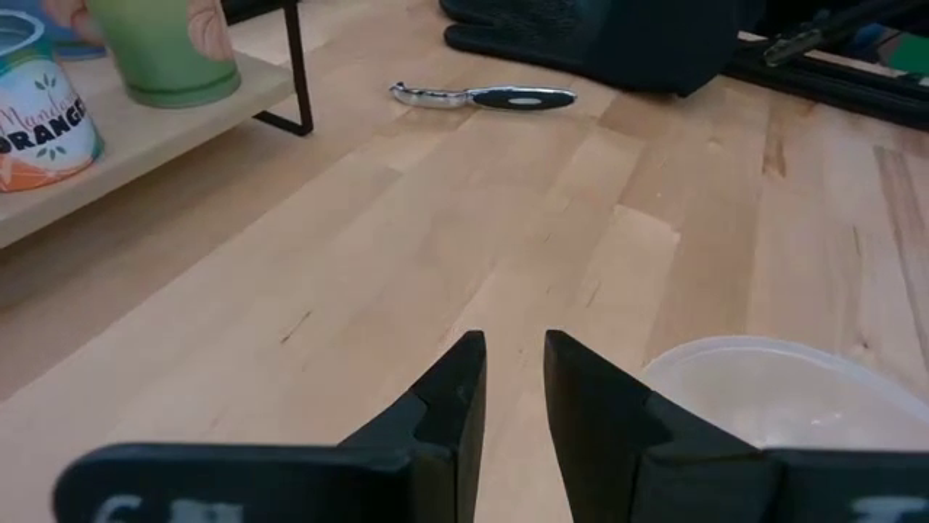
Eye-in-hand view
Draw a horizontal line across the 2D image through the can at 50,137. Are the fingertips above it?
No.
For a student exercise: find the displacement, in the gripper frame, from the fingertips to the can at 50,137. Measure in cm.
20.2 cm left / 3.8 cm up / 12.2 cm forward.
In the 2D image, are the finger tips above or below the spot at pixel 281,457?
Above.
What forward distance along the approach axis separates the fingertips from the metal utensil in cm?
33.1 cm.
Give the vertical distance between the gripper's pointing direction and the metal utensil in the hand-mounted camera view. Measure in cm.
5.5 cm up.
